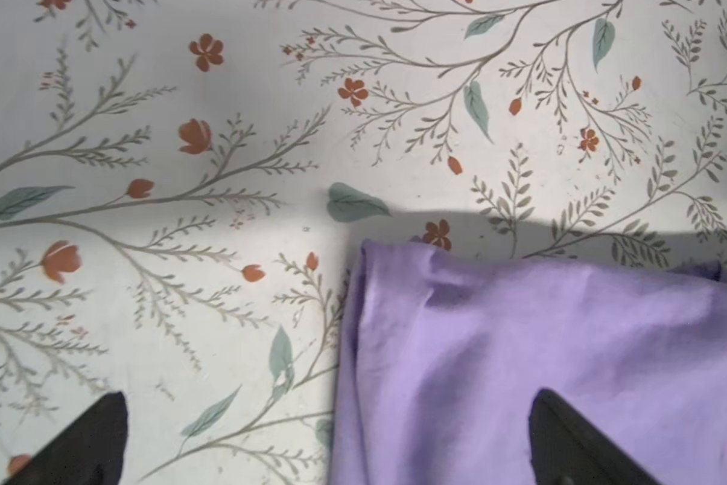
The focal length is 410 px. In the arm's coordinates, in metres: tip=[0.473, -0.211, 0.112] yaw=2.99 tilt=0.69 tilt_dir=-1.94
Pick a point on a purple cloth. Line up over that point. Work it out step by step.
Purple cloth: pixel (694, 365)
Going straight down, the gripper lands at: (285, 349)
Offset right in the image ≈ 0.194 m
Offset up in the image ≈ -0.011 m
Image right, in the arm's axes = (cos(yaw), sin(yaw)) = (cos(2.99), sin(2.99)) = (-0.989, 0.151)
Image up, in the arm's axes = (-sin(yaw), cos(yaw)) = (-0.151, -0.989)
Move = offset right × image right + offset up × image up = 0.194 × (-0.989, 0.151) + (-0.011) × (-0.151, -0.989) = (-0.190, 0.040) m
New position = tip + move = (0.473, -0.211) + (-0.190, 0.040) = (0.283, -0.171) m
Distance to move = √((-0.190)² + 0.040²) = 0.194 m
Lined up before the move (within 0.02 m)? 0.194 ≥ 0.02, so no
